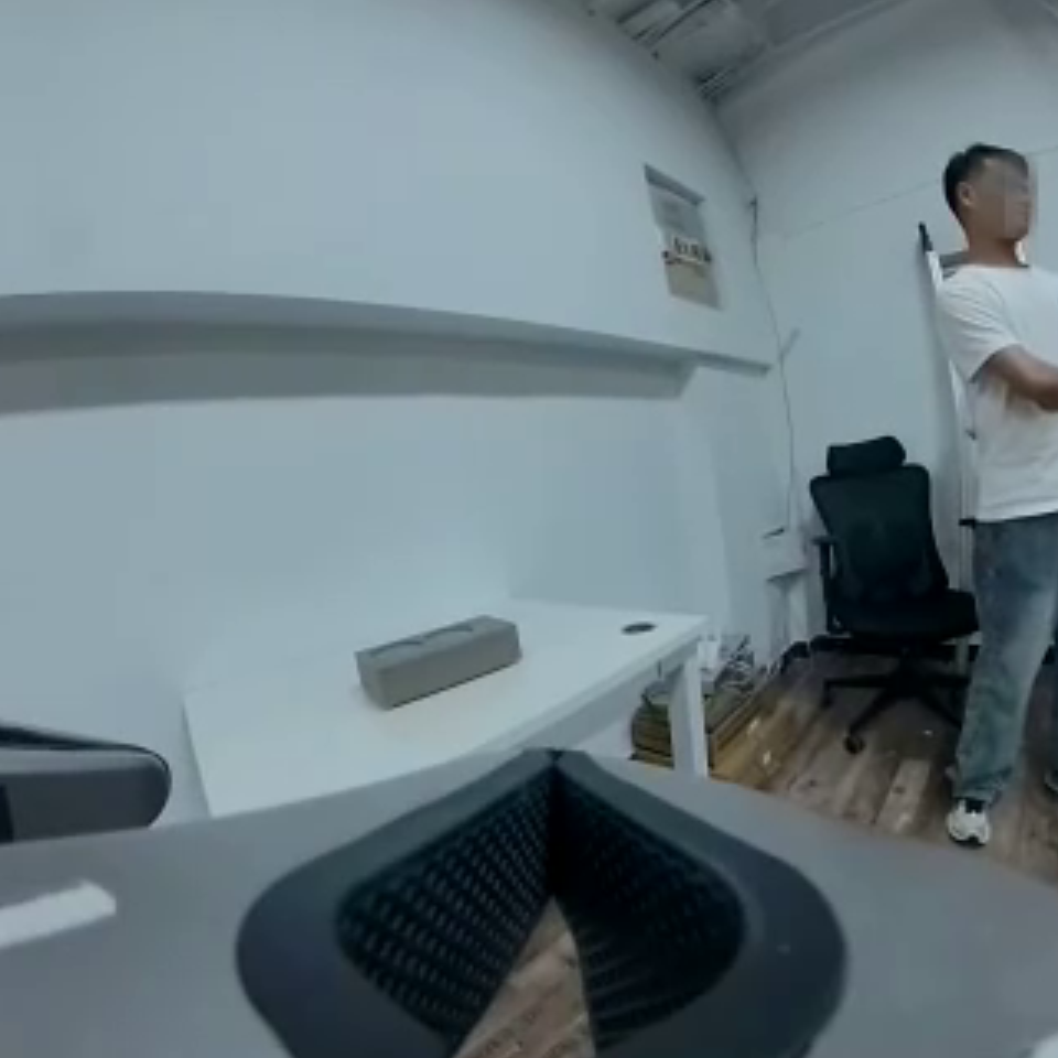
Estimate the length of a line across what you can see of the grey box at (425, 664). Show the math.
Actual size ≈ 26.3 cm
Edges: (361, 684), (516, 637)
Size in the image = √((516 − 361)² + (684 − 637)²) = 162 px
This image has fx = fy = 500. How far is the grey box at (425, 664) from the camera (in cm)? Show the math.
Distance from the camera = focal length × actual size ÷ size in the image = 500 × 26.3 ÷ 162 = 81.2 cm
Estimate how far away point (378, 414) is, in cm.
116.0
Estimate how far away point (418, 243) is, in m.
1.080
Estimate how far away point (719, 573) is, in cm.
200.8
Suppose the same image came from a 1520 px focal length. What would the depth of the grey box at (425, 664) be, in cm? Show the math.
Distance from the camera = focal length × actual size ÷ size in the image = 1520 × 26.3 ÷ 162 = 246.8 cm
